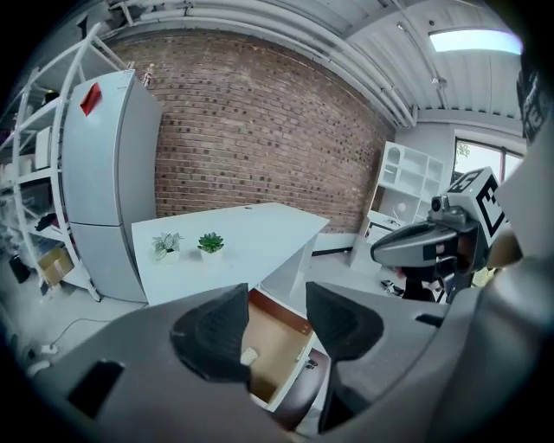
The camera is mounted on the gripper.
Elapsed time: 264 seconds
In this picture, how far from the camera is point column 208, row 145 (feet)? A rough figure will do. Leave out the unit.
3
Point column 376, row 265 is how far from the camera (feet)? A rough figure will do. Leave out the unit.
5
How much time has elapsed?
264 seconds
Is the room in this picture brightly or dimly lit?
The room is brightly lit.
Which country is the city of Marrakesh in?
Marrakesh is in Morocco.
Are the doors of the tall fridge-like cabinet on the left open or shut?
Its doors are shut.
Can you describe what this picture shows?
A wide-angle view past dark gripper fingers shows a room with a brick wall, a white table with two small green plants, a tall pale fridge-like cabinet and white shelving.
